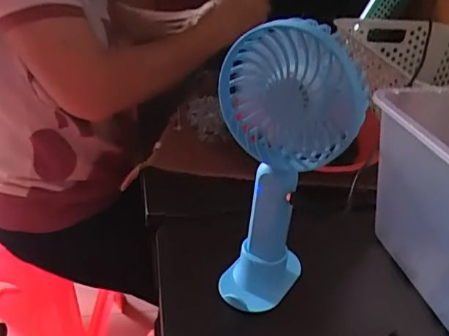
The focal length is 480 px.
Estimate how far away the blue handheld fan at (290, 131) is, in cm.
36.2
